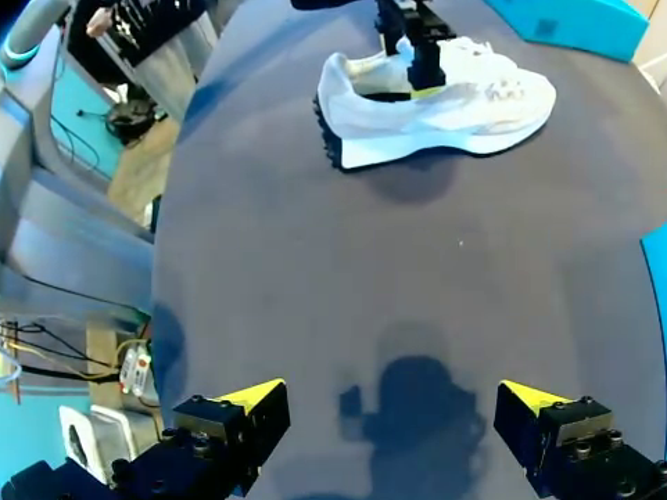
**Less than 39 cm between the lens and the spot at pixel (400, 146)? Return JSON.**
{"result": true}

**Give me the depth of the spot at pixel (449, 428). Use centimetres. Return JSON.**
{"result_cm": 21.5}

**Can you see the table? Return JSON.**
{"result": true}

